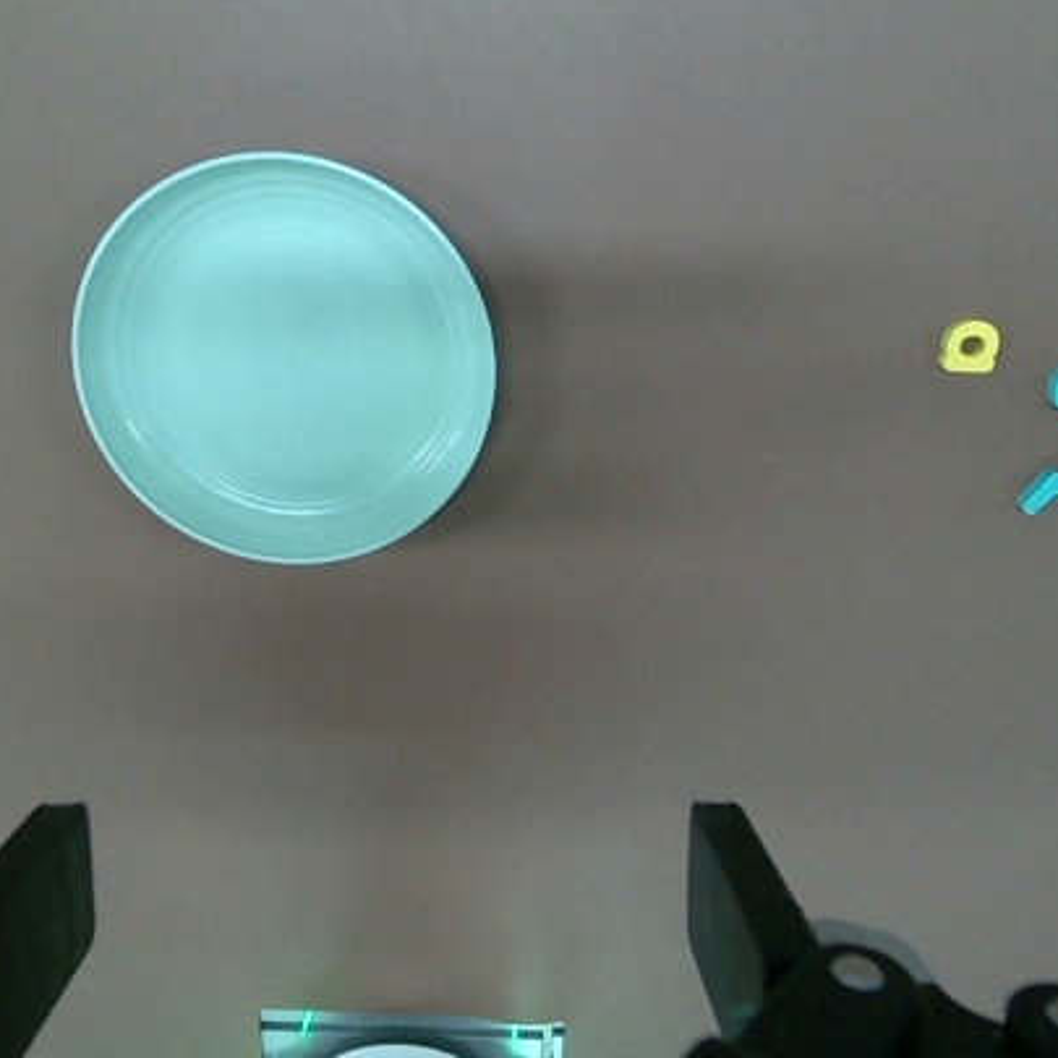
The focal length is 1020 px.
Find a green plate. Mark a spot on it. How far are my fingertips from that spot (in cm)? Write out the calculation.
Where the fingertips would meet: pixel (393, 825), depth ≈ 16.4 cm
Green plate: pixel (283, 351), depth ≈ 49.0 cm
Ahead = object depth − fingertip depth = 49.0 − 16.4 = 32.6 cm
Right of the fingertips ≈ -7.4 cm
Down from the fingertips ≈ -10.6 cm
Total distance = √(ahead² + right² + down²) = √(32.6² + (-7.4)² + (-10.6)²) = 35.1 cm
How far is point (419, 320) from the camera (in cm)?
47.9
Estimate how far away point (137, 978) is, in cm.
64.2
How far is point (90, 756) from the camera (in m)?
0.583
